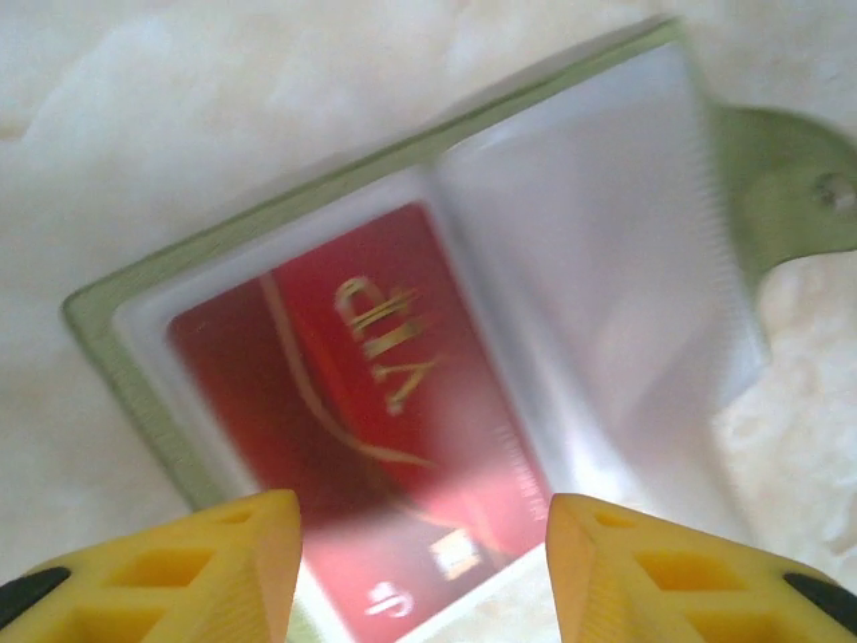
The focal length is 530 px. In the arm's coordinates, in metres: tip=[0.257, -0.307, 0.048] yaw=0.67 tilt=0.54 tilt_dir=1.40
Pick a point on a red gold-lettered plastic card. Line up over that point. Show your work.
Red gold-lettered plastic card: at (390, 429)
Where the gripper would land: (373, 464)
Offset right in the image ≈ 0.005 m
Offset up in the image ≈ 0.008 m
Image right, in the arm's axes = (cos(yaw), sin(yaw)) = (cos(0.67), sin(0.67)) = (0.784, 0.621)
Image up, in the arm's axes = (-sin(yaw), cos(yaw)) = (-0.621, 0.784)
Move = offset right * image right + offset up * image up = 0.005 * (0.784, 0.621) + 0.008 * (-0.621, 0.784) = (-0.001, 0.009) m
New position = tip + move = (0.257, -0.307) + (-0.001, 0.009) = (0.256, -0.298) m
Length of the move = sqrt((-0.001)^2 + 0.009^2) = 0.009 m
Lined up to begin with (within 0.02 m)? 0.009 < 0.02, so yes
